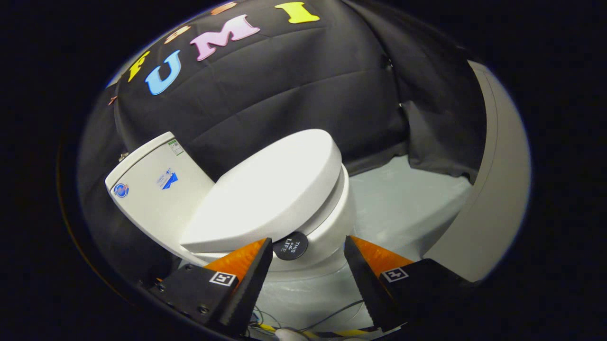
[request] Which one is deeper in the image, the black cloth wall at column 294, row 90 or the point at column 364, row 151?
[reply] The point at column 364, row 151.
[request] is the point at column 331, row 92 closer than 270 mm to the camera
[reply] No.
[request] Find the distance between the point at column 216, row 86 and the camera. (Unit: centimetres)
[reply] About 51.7 cm.
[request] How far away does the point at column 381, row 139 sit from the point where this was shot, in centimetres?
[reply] About 80.0 cm.
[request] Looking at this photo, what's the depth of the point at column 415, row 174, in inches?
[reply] About 29.0 in.
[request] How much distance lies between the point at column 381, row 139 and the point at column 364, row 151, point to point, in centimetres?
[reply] About 12.8 cm.
